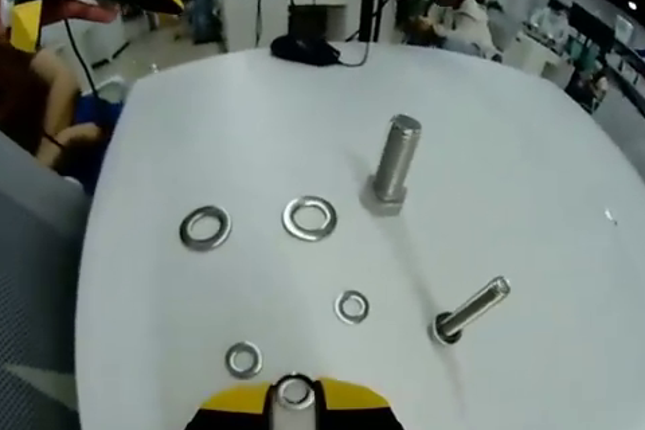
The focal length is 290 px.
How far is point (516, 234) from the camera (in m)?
0.172
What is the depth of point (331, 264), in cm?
16.8
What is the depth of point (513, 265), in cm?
15.8
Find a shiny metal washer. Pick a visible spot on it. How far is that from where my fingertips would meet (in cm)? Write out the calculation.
Where the fingertips would meet: at (291, 385), depth: about 12.5 cm
Shiny metal washer: at (304, 203), depth: about 19.4 cm
Ahead = object depth - fingertip depth = 19.4 - 12.5 = 6.9 cm
Right of the fingertips: about 1.1 cm
Down from the fingertips: about -9.7 cm
Total distance = sqrt(ahead^2 + right^2 + down^2) = sqrt(6.9^2 + 1.1^2 + (-9.7)^2) = 12.0 cm
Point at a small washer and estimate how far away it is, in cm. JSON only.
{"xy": [241, 348], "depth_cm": 14.4}
